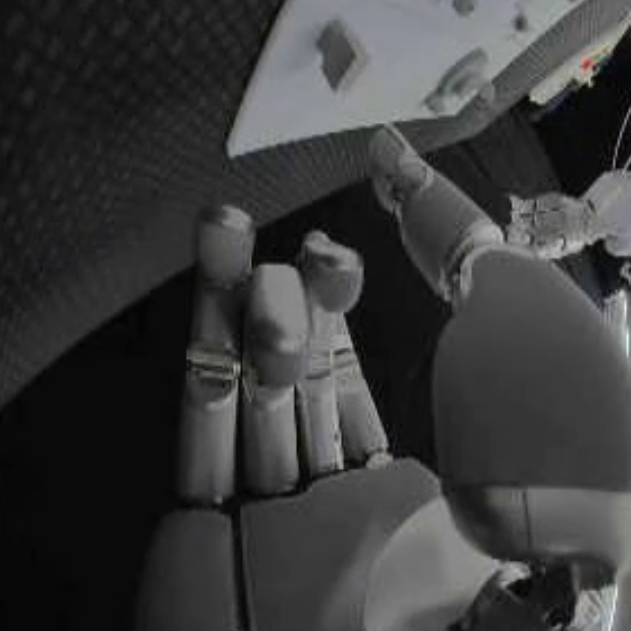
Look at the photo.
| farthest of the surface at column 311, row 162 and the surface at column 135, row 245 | The surface at column 311, row 162. |
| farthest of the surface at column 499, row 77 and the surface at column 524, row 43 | The surface at column 499, row 77. |
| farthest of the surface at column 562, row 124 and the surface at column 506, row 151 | The surface at column 562, row 124. |
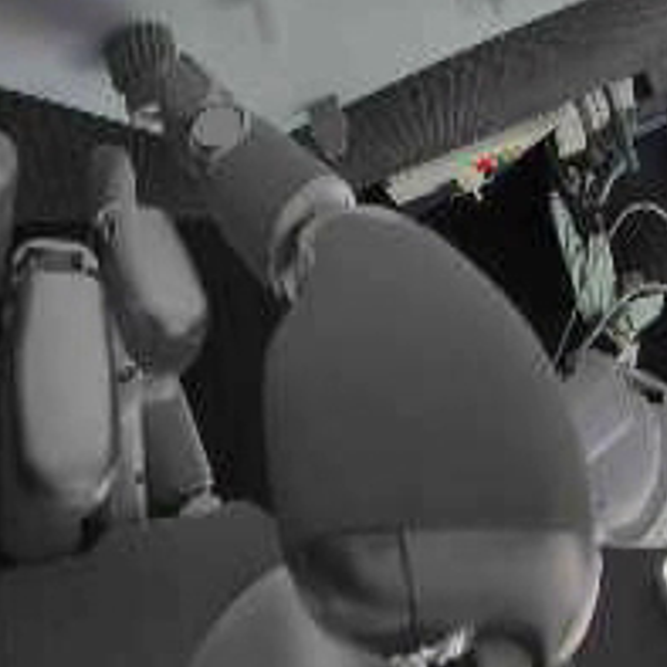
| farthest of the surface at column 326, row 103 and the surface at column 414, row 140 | The surface at column 414, row 140. |
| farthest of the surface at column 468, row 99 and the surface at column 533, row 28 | The surface at column 468, row 99. |
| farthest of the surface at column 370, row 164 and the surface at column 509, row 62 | The surface at column 370, row 164. |
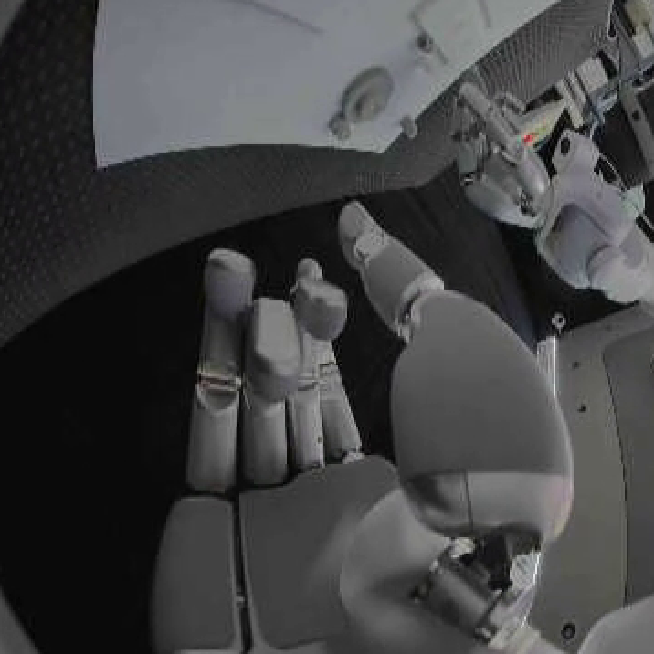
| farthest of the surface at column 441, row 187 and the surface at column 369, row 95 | The surface at column 441, row 187. |
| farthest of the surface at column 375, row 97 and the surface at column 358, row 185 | The surface at column 358, row 185. |
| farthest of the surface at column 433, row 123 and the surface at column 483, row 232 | The surface at column 483, row 232. |
